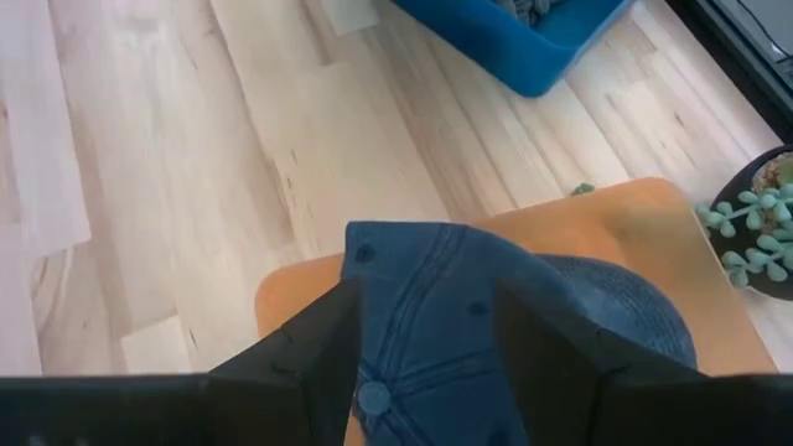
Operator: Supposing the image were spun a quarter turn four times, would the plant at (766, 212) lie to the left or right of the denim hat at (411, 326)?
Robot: Right
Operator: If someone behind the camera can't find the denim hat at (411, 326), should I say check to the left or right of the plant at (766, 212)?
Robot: Left
